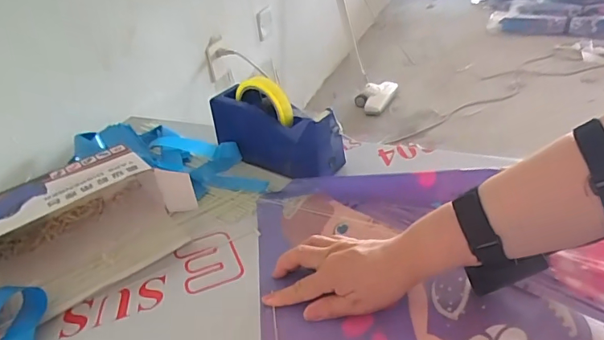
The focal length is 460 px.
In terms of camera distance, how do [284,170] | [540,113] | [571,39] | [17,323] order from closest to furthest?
[17,323]
[284,170]
[540,113]
[571,39]

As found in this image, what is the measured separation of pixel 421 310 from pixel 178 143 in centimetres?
46.4

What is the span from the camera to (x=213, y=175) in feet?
2.18

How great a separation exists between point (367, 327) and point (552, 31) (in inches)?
80.65

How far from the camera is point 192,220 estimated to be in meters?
0.60

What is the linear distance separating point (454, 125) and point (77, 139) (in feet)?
4.01

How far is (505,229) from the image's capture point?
1.262ft

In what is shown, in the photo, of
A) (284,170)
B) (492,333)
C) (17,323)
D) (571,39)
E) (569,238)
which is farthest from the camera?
(571,39)

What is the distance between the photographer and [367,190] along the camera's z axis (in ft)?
1.97

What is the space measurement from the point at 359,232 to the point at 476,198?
180 millimetres

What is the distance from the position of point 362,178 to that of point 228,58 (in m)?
0.70

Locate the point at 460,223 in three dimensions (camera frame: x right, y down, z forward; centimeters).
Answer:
(13.9, 4.7, 40.5)

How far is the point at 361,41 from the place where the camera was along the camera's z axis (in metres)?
2.29

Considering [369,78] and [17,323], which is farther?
[369,78]

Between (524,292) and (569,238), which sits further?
(524,292)

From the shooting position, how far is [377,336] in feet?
1.42

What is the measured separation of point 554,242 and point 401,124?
4.267 feet

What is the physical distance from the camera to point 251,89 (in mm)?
660

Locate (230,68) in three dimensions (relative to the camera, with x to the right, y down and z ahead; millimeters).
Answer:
(-188, -265, 1217)

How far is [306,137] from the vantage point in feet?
2.02

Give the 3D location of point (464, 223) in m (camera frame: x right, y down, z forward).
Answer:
(0.142, 0.046, 0.403)

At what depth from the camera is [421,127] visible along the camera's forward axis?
1565 mm

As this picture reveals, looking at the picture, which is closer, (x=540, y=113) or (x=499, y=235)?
(x=499, y=235)
